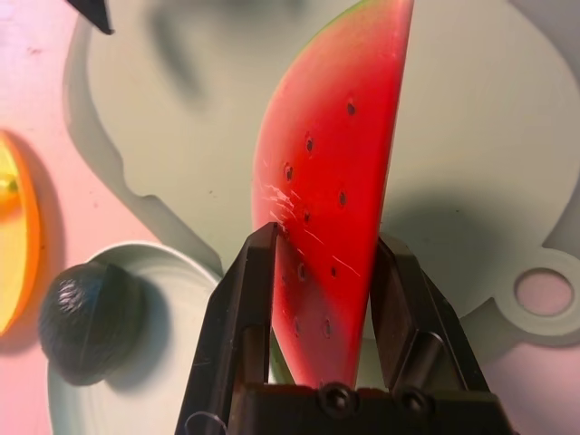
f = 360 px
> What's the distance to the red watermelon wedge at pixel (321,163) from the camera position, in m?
Around 0.101 m.
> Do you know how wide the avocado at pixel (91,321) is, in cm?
Just about 5.8 cm.
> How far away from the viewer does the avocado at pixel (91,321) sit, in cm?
19.6 cm, roughly.
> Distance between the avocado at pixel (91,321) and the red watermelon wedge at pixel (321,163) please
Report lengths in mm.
They're about 167 mm apart.
